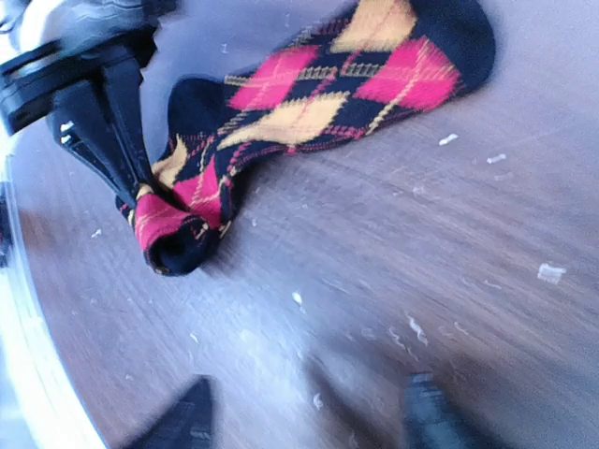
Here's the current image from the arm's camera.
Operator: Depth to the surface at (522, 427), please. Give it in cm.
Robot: around 8.0 cm
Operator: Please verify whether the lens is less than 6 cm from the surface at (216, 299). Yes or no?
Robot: no
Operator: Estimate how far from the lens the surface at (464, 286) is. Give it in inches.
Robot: around 4.1 in
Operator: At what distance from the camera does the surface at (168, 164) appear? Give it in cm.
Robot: around 17.1 cm
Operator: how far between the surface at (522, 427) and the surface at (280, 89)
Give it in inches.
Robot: around 7.3 in
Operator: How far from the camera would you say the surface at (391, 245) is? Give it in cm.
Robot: around 11.8 cm
